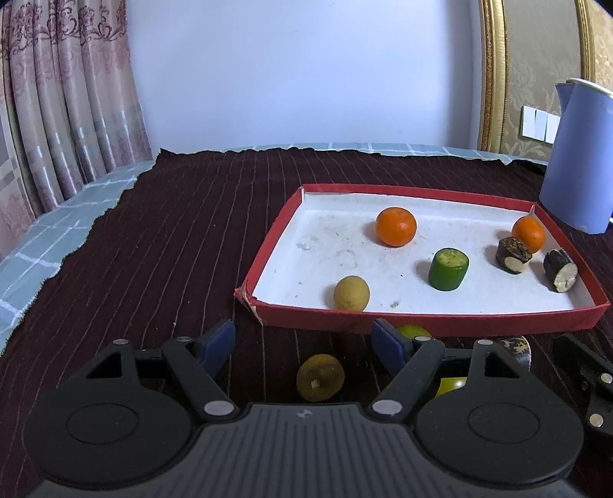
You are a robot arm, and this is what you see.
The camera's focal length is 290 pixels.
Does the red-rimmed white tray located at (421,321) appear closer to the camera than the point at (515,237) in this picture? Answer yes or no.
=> Yes.
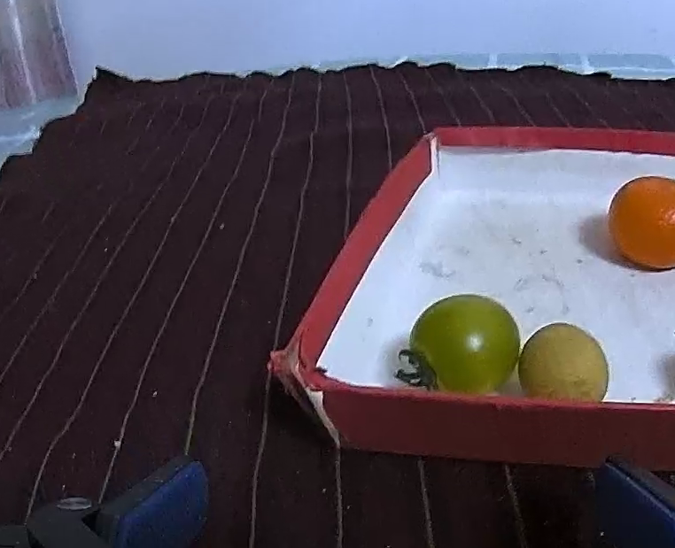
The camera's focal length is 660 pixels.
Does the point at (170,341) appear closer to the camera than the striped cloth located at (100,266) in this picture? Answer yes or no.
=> Yes.
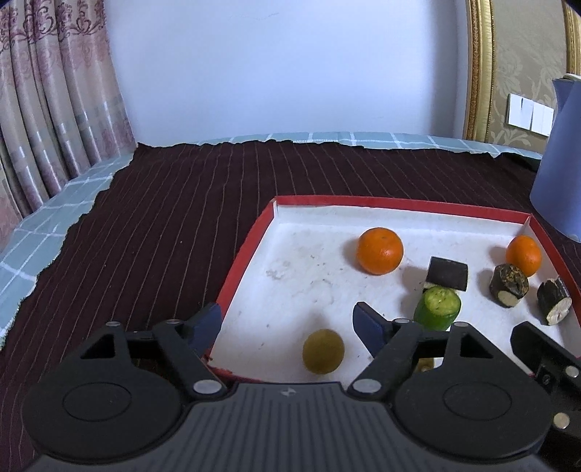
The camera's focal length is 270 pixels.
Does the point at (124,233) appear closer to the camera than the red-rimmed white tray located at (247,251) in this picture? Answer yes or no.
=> No.
